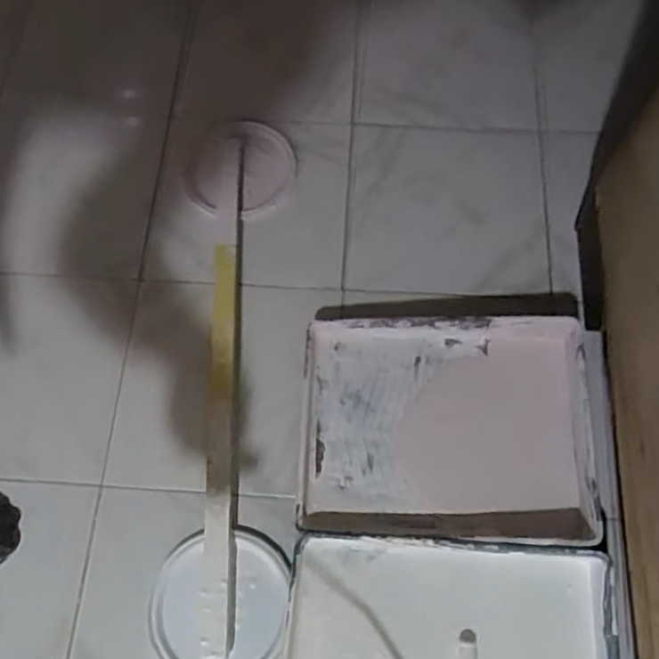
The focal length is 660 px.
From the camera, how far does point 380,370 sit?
0.896 m

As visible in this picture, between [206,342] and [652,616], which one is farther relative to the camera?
[206,342]

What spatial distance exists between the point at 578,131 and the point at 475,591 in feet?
2.447

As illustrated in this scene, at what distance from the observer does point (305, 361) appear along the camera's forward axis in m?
0.874

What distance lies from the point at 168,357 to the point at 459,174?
0.530 m

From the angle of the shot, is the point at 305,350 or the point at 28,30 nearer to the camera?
the point at 305,350

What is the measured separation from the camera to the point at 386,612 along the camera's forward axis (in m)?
0.778

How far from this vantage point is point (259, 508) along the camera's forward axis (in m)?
0.866

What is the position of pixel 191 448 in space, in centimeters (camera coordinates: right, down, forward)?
(-18.6, 16.0, 89.2)

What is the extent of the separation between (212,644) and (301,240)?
0.566 m

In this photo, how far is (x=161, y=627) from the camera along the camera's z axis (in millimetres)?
793

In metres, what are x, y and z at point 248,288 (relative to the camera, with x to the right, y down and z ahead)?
(-0.119, -0.061, 0.978)

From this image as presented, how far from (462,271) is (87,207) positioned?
0.593m

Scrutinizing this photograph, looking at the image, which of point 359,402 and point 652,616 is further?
point 359,402

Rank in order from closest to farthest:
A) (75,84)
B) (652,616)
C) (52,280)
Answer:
(652,616) → (52,280) → (75,84)

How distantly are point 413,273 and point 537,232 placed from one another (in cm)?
20.5

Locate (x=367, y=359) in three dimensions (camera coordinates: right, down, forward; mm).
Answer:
(51, 41, 903)

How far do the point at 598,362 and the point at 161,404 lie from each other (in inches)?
23.83

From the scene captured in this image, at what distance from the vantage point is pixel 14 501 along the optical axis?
0.874 m

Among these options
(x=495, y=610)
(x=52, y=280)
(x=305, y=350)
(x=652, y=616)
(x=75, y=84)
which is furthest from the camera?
(x=75, y=84)

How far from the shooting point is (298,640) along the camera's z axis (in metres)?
0.764

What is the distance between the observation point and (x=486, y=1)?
1.128 meters

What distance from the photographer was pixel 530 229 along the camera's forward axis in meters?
1.014
